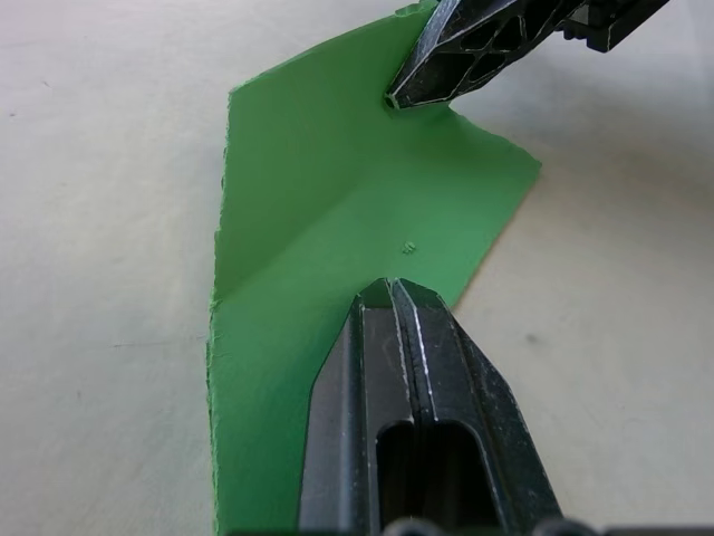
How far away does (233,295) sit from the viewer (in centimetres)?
9.2

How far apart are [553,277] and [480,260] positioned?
0.023m

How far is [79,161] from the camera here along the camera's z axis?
12.0cm

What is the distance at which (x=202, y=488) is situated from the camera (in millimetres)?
76

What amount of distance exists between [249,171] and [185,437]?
0.184ft

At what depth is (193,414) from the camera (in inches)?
3.22

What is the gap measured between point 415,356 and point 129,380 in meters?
0.059

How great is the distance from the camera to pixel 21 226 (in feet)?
0.348

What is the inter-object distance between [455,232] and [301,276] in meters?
0.045

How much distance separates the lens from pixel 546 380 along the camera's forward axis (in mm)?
104

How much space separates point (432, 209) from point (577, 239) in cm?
4.7

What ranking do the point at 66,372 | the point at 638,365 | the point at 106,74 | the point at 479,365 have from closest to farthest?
1. the point at 479,365
2. the point at 66,372
3. the point at 638,365
4. the point at 106,74

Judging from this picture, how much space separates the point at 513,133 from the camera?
154 mm

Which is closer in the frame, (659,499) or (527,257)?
(659,499)

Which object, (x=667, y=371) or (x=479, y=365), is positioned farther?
(x=667, y=371)

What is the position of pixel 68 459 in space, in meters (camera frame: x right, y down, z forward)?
(-0.053, 0.035, 0.079)

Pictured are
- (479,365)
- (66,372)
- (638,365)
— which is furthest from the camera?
(638,365)

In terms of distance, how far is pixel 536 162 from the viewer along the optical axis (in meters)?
0.146

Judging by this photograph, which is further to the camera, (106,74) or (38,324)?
(106,74)

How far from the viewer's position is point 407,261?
4.32 inches

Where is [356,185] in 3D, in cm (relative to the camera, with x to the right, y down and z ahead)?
(0.0, -2.2, 11.7)

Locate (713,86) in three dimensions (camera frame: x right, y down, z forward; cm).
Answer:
(15.3, -7.7, 18.6)

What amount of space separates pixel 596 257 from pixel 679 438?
50 millimetres
